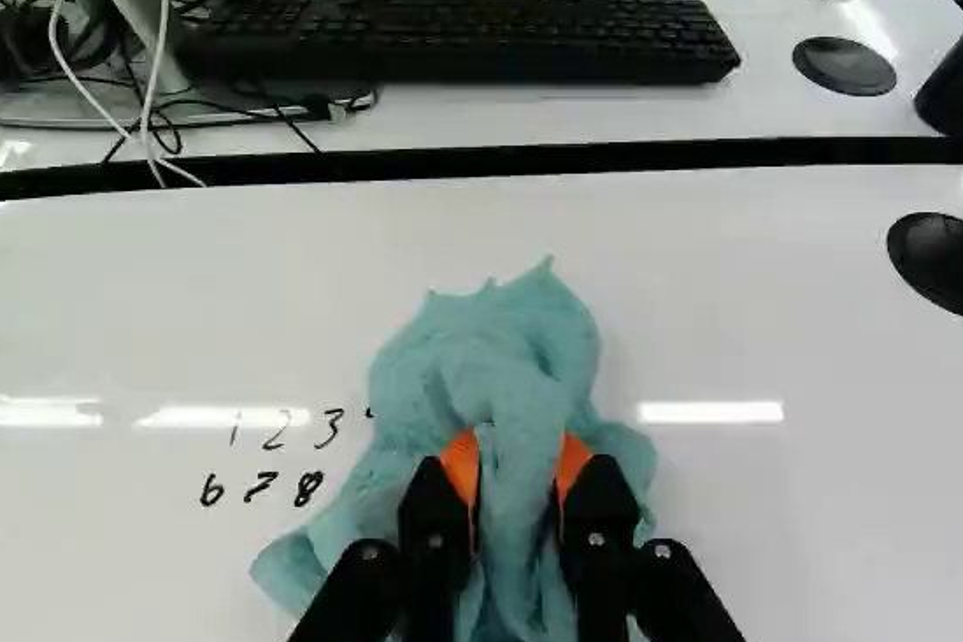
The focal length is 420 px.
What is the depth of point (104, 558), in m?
0.188
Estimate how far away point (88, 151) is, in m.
0.310
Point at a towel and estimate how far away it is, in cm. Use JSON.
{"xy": [499, 360], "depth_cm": 17.3}
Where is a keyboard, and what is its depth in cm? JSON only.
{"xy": [362, 35], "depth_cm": 32.2}
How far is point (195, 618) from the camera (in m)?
0.178
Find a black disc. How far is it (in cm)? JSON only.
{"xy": [841, 65], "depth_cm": 35.4}
